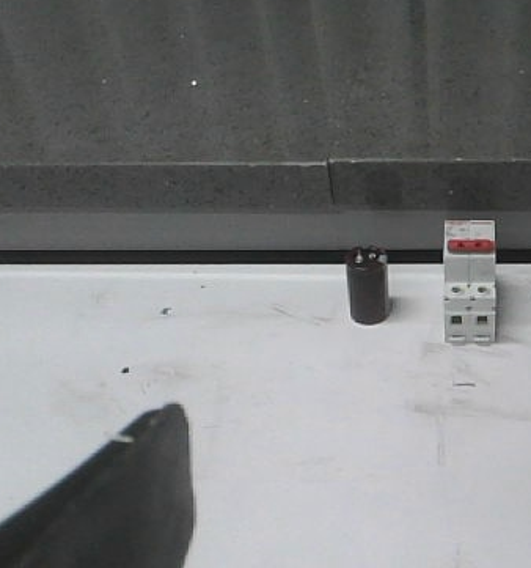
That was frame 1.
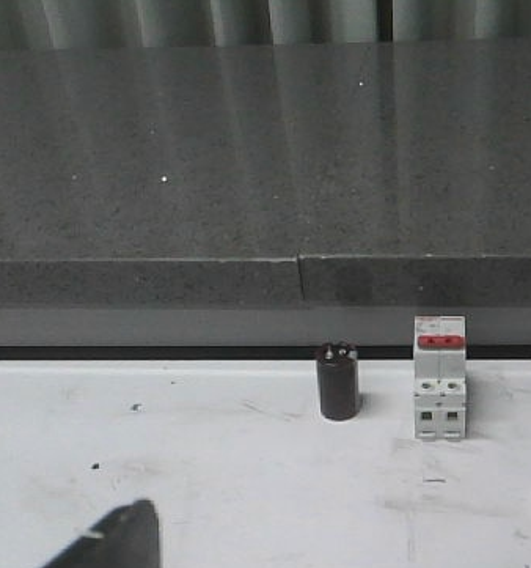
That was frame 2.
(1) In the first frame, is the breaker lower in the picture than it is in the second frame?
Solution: No
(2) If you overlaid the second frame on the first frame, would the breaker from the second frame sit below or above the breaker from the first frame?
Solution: Below
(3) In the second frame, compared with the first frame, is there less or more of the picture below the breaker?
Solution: Less
